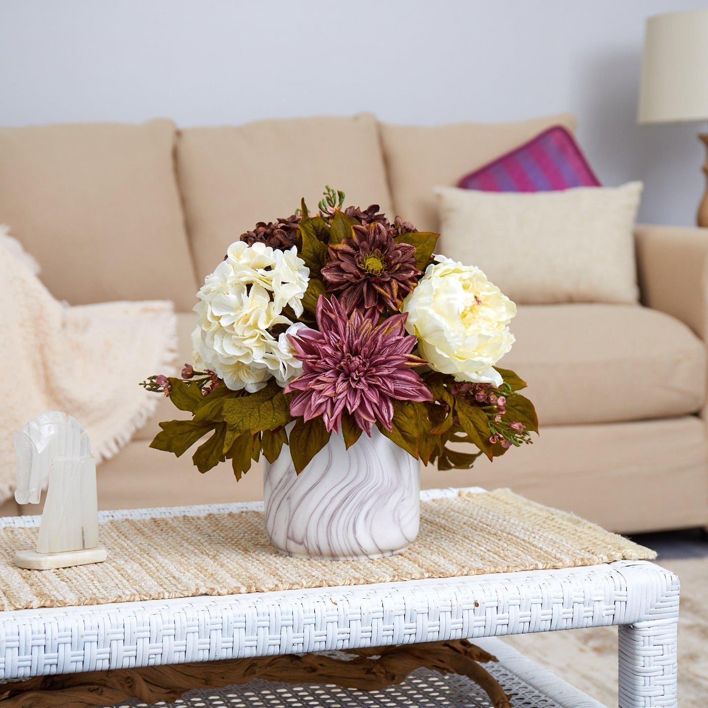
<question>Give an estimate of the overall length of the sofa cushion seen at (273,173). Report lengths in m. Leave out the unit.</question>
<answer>0.57</answer>
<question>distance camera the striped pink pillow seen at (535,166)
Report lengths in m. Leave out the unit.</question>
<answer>4.30</answer>
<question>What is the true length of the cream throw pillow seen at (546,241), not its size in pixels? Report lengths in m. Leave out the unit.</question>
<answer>0.54</answer>
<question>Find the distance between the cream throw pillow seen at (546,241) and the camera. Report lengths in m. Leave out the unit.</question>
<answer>4.05</answer>
